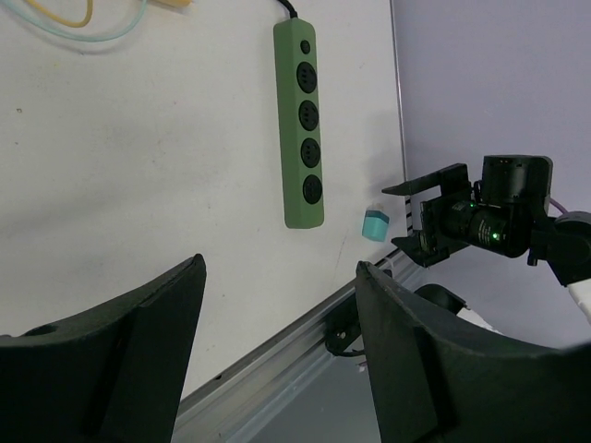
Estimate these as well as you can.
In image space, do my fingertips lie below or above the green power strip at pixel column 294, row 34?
The fingertips appear below the green power strip at pixel column 294, row 34 in the picture.
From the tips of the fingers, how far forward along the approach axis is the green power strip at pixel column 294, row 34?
13.9 in from the fingertips.
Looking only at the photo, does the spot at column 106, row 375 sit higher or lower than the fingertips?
The spot at column 106, row 375 is lower in the photo.
